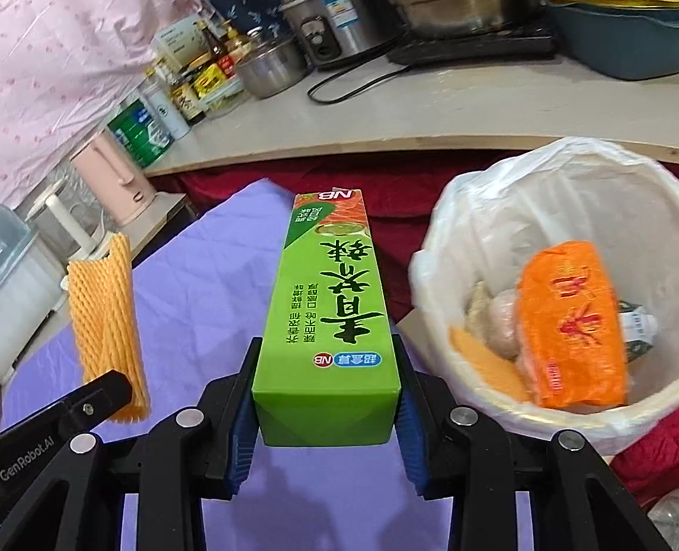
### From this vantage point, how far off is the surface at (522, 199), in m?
Approximately 0.304 m.

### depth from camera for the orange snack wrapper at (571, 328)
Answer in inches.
Approximately 9.0 in.

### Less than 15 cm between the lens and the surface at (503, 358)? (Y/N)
N.

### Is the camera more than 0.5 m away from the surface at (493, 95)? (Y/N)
N.

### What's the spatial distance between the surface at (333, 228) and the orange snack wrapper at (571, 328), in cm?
Approximately 19.3 cm.

